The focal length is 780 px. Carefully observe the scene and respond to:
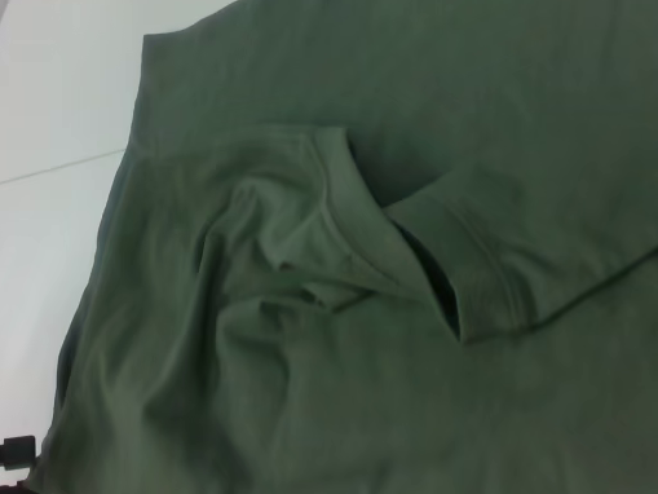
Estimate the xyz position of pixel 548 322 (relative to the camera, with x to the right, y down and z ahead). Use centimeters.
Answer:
(9.4, 3.2, 34.0)

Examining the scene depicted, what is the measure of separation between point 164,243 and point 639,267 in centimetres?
33.5

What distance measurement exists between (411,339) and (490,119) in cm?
12.2

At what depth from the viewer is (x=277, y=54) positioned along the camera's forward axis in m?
0.558

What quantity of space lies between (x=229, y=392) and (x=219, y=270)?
86 millimetres

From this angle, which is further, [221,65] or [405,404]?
[221,65]

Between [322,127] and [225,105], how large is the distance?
11.6 cm

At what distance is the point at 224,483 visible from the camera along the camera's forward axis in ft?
1.406

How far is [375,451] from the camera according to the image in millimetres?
373

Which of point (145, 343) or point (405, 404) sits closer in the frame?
point (405, 404)

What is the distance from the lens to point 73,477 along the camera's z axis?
49.9cm

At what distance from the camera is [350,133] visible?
1.560 feet

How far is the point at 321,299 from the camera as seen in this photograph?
436mm

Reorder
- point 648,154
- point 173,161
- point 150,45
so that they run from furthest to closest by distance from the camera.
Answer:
point 150,45
point 173,161
point 648,154

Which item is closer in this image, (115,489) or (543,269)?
(543,269)

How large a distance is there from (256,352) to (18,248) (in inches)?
13.74

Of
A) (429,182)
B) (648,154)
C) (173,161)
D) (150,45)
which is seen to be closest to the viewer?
(648,154)

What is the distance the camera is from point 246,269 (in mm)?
489

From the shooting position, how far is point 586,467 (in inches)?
12.10

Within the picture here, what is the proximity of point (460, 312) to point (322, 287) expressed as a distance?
4.59 inches

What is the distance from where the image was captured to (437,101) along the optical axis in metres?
0.439

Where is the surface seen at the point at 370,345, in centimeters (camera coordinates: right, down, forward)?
(2.1, 5.1, 40.1)

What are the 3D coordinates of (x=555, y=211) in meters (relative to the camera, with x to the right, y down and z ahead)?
(0.099, -0.016, 0.348)
